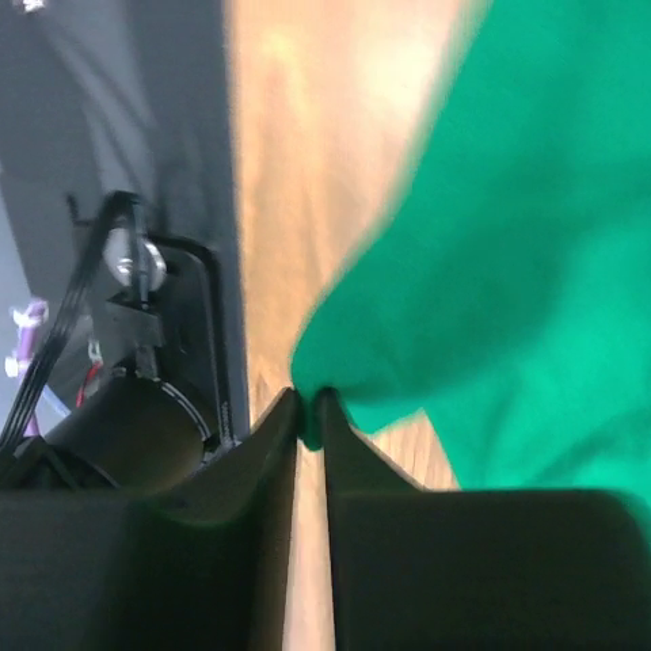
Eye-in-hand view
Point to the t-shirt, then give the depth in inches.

(x=570, y=244), 6.2 inches

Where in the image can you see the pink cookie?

The camera can't see the pink cookie from here.

